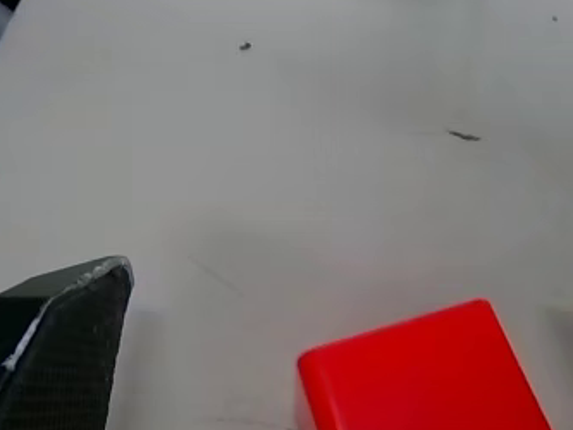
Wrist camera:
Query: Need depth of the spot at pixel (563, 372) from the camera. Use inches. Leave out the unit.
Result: 4.2
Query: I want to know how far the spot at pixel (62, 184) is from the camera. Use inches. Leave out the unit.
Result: 5.2
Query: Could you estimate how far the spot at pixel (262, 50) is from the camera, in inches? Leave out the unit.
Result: 5.9
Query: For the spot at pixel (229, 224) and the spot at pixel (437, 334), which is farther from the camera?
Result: spot at pixel (229, 224)
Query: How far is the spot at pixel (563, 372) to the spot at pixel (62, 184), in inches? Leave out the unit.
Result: 3.8
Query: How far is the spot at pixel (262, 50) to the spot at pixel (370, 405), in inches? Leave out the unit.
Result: 3.5
